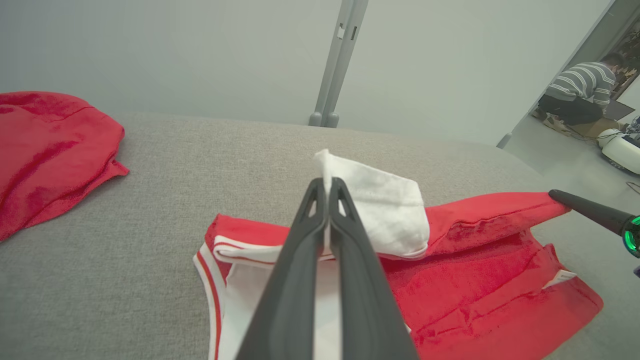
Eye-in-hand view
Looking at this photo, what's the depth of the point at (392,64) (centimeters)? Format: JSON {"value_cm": 70.7}
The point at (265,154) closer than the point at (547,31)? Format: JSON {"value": true}
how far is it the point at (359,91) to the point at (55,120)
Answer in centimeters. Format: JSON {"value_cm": 66.5}
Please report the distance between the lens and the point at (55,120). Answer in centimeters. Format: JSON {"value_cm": 25.9}
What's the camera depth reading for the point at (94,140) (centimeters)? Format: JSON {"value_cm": 24.9}
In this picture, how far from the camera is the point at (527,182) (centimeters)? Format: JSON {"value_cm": 48.4}
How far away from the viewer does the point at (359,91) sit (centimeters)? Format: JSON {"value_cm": 74.2}
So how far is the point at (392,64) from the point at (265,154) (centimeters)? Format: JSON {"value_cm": 55.5}
